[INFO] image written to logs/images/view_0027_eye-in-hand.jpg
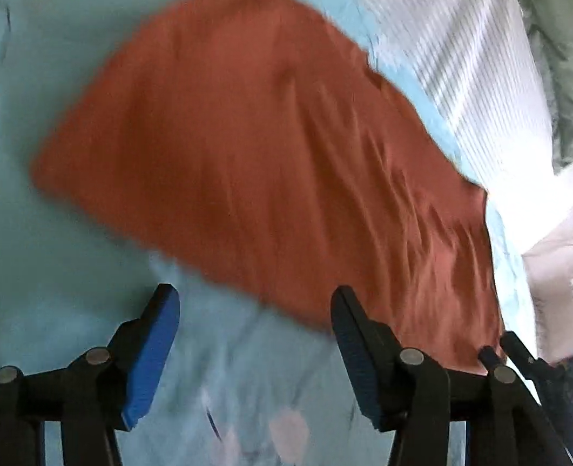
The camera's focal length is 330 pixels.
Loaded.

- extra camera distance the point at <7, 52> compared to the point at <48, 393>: 3.1cm
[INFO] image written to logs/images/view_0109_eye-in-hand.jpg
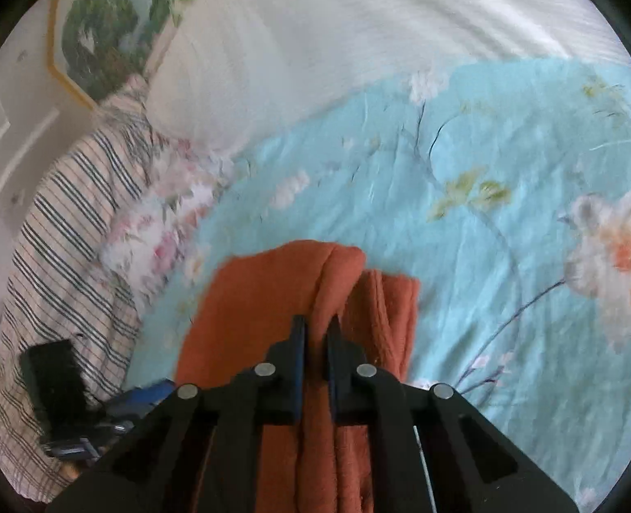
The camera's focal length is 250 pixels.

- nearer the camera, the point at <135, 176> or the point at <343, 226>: the point at <343, 226>
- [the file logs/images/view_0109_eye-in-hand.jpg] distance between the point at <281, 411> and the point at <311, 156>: 33.8cm
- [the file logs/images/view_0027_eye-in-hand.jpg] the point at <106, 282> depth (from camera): 10.2cm
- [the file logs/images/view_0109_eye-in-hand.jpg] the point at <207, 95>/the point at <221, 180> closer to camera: the point at <207, 95>
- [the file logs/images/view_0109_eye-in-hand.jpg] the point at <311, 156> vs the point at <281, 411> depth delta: 27.8cm
